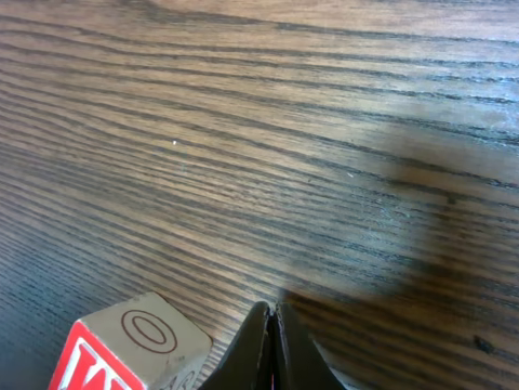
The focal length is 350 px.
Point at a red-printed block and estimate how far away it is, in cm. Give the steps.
Location: (137, 348)
Edges: (67, 341), (210, 341)
Apparent span = 210 - 67 = 143 px
Physical span ≈ 4.1 cm
Depth = focal length * physical span / apparent span = 350 * 4.1 / 143 = 10.0 cm
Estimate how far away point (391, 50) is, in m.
0.090
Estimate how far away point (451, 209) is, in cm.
8.5
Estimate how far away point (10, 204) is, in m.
0.159
